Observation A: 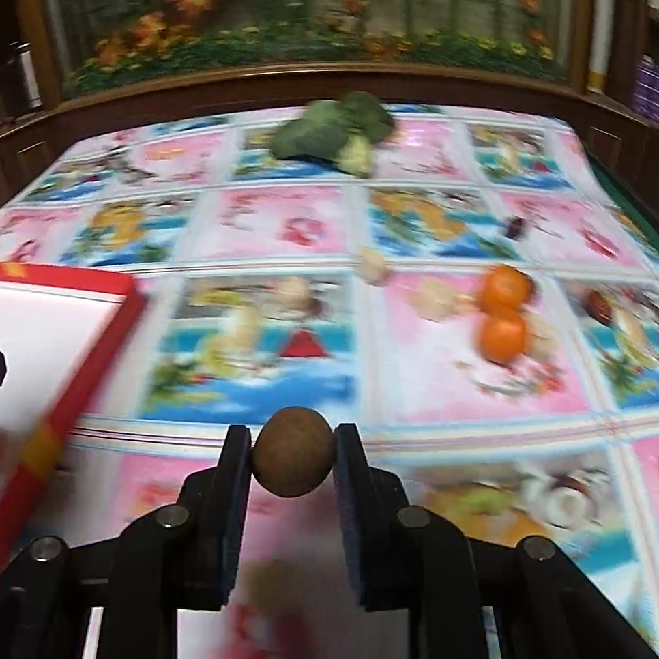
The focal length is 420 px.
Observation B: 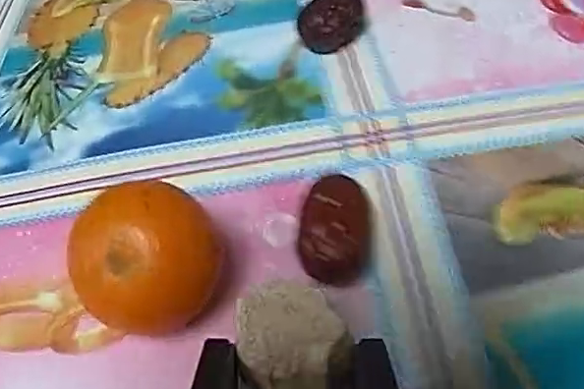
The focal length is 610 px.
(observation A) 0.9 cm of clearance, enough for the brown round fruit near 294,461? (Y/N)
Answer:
N
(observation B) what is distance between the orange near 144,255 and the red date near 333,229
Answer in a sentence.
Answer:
The red date near 333,229 lies at a distance from the orange near 144,255 of about 4.2 cm.
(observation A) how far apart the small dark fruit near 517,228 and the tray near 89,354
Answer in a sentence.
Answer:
The distance from the small dark fruit near 517,228 to the tray near 89,354 is 33.0 cm.
